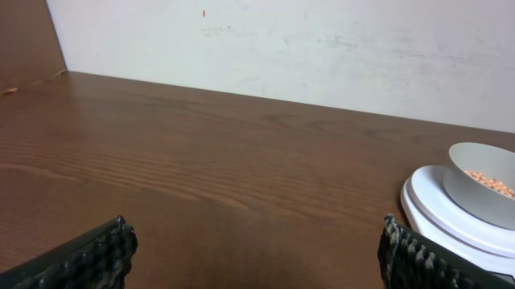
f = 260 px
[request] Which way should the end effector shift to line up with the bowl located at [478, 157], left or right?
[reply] Right.
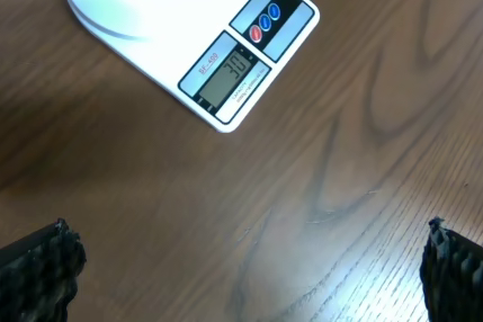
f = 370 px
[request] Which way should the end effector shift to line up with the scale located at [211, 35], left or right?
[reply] Left.
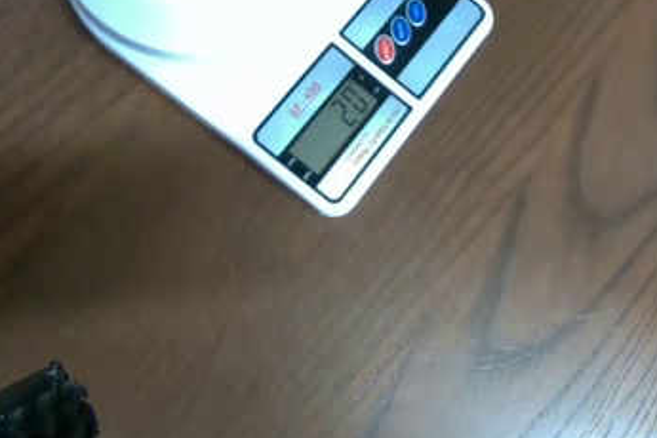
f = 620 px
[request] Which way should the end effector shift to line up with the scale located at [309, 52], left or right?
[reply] Left.
